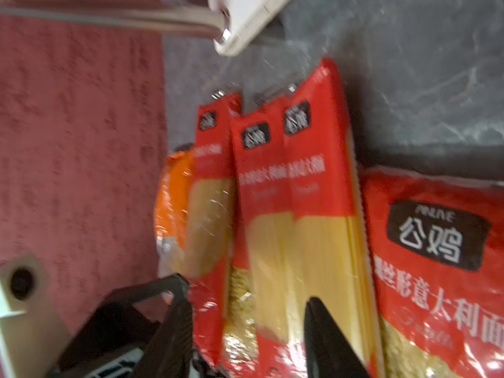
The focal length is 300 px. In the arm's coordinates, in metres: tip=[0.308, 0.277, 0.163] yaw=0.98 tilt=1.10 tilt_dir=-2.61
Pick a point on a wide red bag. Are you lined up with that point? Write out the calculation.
Wide red bag: at (489, 278)
Spot straight below the gripper: (432, 244)
Gap right in the picture: about 0.025 m
Gap up in the picture: about -0.005 m
Picture right, in the arm's axes = (cos(yaw), sin(yaw)) = (cos(0.98), sin(0.98)) = (0.557, 0.830)
Picture up, in the arm's axes = (-sin(yaw), cos(yaw)) = (-0.830, 0.557)
Move = gap right * picture right + gap up * picture up = 0.025 * (0.557, 0.830) + (-0.005) * (-0.830, 0.557) = (0.018, 0.018) m
New position = tip + move = (0.308, 0.277) + (0.018, 0.018) = (0.326, 0.295) m
Length of the move = sqrt(0.018^2 + 0.018^2) = 0.025 m
Lined up (within 0.02 m)? 0.025 >= 0.02, so no
